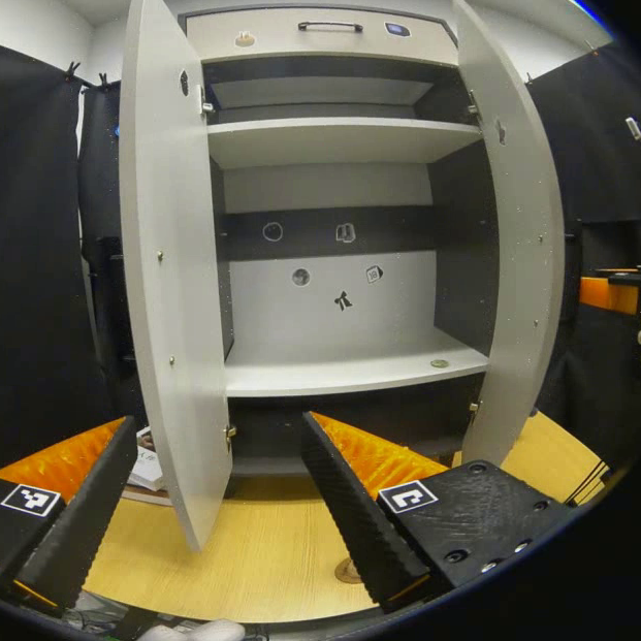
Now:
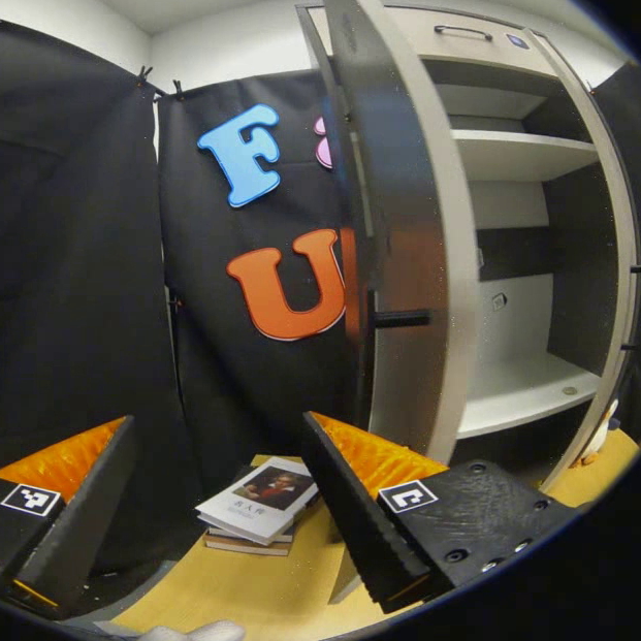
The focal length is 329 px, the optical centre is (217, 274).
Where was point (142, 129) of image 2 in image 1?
[67, 120]
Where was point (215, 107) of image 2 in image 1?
hidden
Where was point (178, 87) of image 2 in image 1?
[103, 79]
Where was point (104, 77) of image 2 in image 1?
[36, 76]
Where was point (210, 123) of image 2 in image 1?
hidden
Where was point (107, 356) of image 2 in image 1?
[31, 321]
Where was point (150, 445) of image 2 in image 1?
[74, 405]
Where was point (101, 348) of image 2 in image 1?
[25, 313]
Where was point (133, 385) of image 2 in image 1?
[55, 348]
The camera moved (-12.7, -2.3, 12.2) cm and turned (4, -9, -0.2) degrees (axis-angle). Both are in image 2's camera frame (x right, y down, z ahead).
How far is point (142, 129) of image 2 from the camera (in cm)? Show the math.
Same point in image 1: (67, 120)
Lens distortion: too large to triangulate
Depth by eye ≈ 93.3 cm
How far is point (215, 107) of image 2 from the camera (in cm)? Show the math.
Same point in image 1: hidden, so can't triangulate
Depth by eye ≈ 97.7 cm
